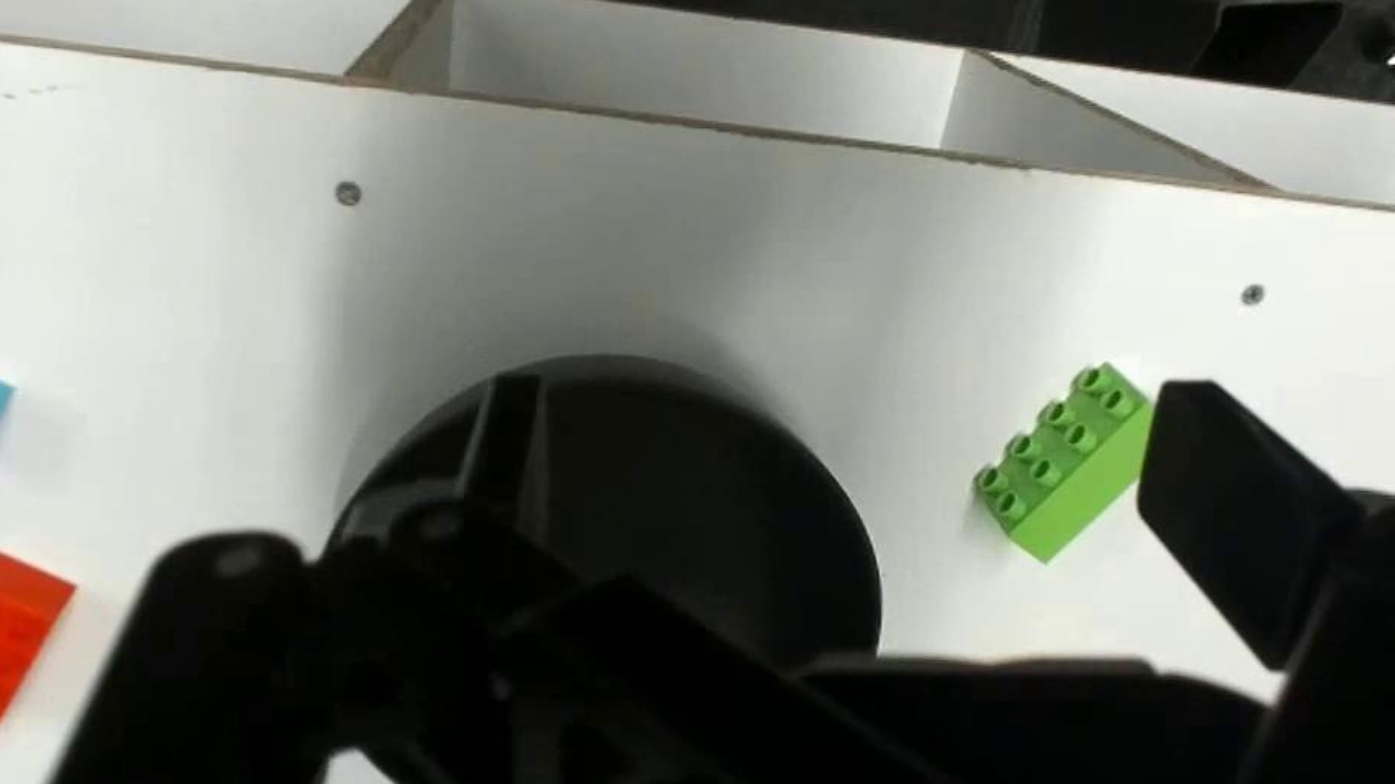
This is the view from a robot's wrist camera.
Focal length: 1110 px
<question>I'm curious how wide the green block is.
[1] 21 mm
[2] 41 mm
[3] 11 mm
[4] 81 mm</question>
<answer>2</answer>
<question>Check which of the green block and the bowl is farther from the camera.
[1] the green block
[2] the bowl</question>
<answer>1</answer>
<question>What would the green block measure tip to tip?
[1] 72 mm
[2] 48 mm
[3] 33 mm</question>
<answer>1</answer>
